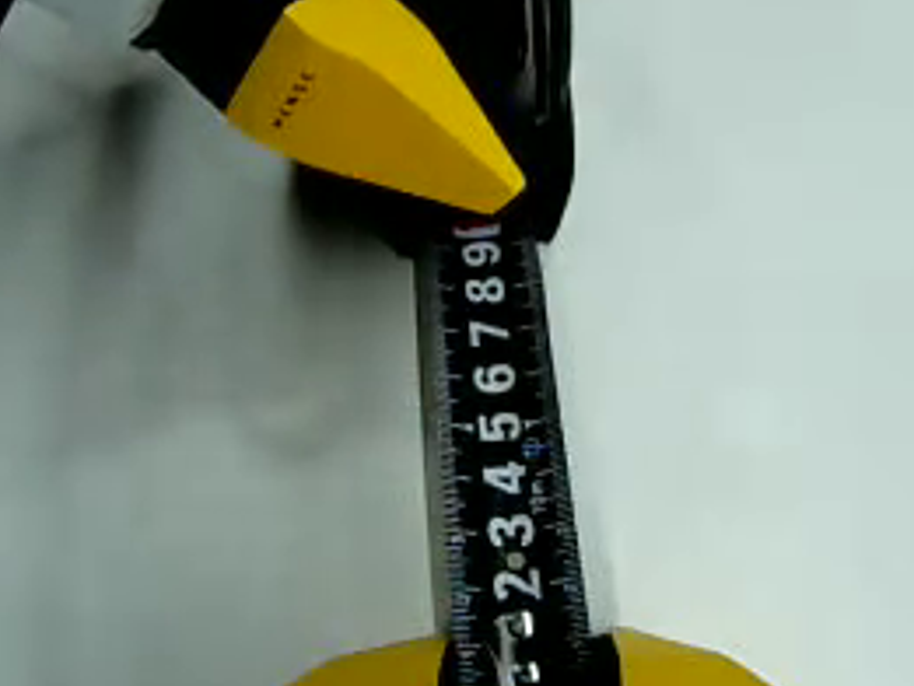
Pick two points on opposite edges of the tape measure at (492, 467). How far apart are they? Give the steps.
Actual size ≈ 2.3 cm
Opposite edges: (431, 474), (567, 459)
Apparent size = sqrt((567 - 431)^2 + (474 - 459)^2) = 137 px
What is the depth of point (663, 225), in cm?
17.7
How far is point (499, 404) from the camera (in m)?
0.126
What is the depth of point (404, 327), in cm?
16.5
